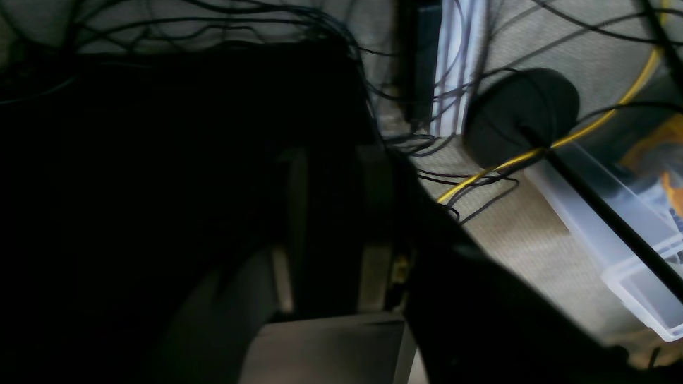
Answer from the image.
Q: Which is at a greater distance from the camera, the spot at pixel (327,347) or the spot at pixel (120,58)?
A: the spot at pixel (120,58)
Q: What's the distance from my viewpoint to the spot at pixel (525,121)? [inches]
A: around 29.0 inches
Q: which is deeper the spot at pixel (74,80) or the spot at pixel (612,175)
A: the spot at pixel (612,175)
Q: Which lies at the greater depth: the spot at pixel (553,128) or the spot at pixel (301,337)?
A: the spot at pixel (553,128)
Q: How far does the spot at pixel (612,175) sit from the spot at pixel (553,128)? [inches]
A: around 6.7 inches
